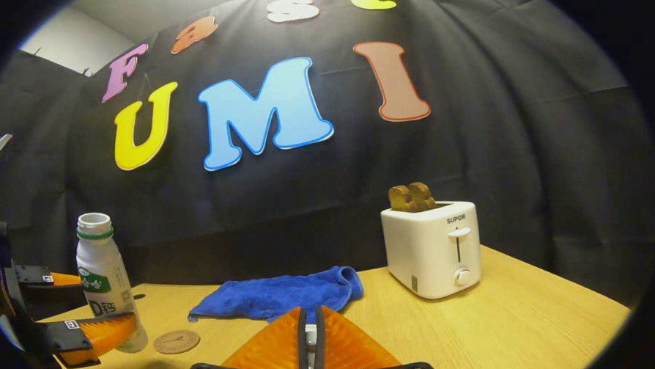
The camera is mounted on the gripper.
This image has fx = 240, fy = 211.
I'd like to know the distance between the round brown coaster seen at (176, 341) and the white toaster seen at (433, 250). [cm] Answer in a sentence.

They're about 44.6 cm apart.

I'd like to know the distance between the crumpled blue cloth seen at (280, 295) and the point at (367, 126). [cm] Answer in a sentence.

They're about 48.6 cm apart.

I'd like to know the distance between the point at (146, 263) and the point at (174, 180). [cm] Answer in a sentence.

They're about 35.7 cm apart.

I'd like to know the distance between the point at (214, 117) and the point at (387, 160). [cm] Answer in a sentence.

They're about 48.6 cm apart.

